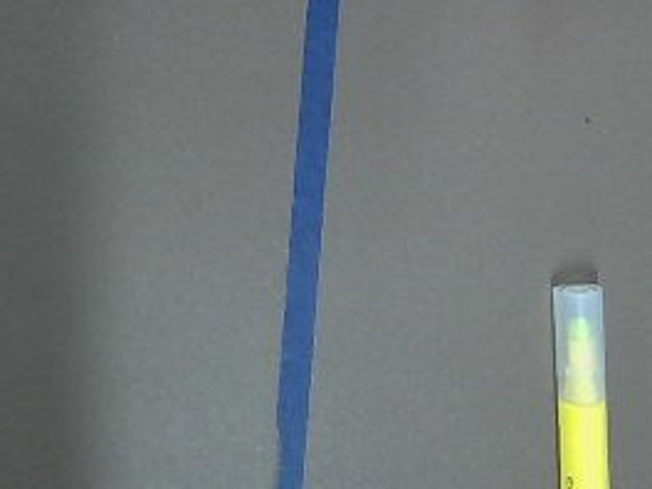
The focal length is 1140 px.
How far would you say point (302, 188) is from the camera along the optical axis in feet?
1.186

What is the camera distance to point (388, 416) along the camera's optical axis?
0.376 metres

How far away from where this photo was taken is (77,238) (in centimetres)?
36.0

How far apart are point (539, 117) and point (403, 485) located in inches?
5.00

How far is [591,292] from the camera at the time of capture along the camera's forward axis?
1.201 feet

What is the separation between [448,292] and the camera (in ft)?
1.213

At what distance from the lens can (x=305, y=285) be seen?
0.367 meters

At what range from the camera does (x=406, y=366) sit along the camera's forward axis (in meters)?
0.373

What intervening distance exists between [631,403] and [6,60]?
0.228 m

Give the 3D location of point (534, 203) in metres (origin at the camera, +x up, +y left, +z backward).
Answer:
(0.013, -0.067, -0.366)

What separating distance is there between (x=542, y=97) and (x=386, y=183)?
57 millimetres

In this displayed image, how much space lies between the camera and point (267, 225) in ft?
1.191

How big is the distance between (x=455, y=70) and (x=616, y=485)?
0.147m

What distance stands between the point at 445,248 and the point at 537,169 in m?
0.039

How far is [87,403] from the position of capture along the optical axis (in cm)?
37.0

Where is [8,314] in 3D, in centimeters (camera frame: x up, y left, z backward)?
(-2.1, 9.9, -36.4)

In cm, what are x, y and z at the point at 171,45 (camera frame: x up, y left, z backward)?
(6.2, 4.8, -35.1)

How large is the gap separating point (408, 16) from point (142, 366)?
13.9cm
